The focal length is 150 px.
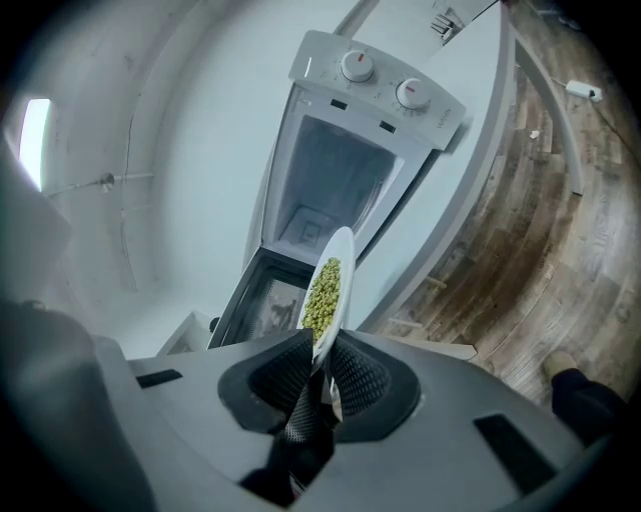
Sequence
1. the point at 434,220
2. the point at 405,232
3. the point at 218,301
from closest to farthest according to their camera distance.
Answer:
1. the point at 434,220
2. the point at 405,232
3. the point at 218,301

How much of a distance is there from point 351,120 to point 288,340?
0.920 ft

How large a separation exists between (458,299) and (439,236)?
0.81 metres

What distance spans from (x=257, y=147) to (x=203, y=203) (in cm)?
84.8

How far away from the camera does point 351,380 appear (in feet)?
0.26

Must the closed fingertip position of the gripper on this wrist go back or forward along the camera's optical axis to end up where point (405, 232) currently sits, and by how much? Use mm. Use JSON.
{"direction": "forward", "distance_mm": 133}

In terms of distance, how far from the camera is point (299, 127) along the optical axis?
0.645ft

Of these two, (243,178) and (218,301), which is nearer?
(243,178)

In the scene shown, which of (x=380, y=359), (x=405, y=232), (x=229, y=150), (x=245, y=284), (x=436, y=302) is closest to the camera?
(x=380, y=359)

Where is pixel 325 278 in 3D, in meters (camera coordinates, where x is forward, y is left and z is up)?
(0.145, -0.004, -0.023)

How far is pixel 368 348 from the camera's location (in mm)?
75

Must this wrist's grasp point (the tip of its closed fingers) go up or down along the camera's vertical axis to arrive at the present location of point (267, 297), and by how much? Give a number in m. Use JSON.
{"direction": "down", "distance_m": 0.038}

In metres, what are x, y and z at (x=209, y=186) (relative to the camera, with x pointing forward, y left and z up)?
(1.306, 1.160, 0.724)

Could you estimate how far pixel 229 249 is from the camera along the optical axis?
1629 mm

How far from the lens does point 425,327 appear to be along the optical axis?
2.641 feet

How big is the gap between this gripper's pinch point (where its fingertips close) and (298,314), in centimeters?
22.6

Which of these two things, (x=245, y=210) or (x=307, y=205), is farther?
(x=245, y=210)

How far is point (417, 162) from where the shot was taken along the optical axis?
201 mm

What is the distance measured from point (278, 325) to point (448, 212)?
0.35m

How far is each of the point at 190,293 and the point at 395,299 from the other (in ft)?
9.21

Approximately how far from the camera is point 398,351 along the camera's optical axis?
66mm

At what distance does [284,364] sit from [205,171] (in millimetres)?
1897

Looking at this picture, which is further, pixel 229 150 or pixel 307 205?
pixel 229 150

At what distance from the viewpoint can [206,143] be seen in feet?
3.64

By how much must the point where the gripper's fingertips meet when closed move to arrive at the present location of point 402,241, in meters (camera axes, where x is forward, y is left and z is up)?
(0.134, -0.146, 0.077)

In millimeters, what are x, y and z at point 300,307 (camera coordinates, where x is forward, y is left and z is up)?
(326, 43, -117)

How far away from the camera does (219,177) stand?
1276 mm
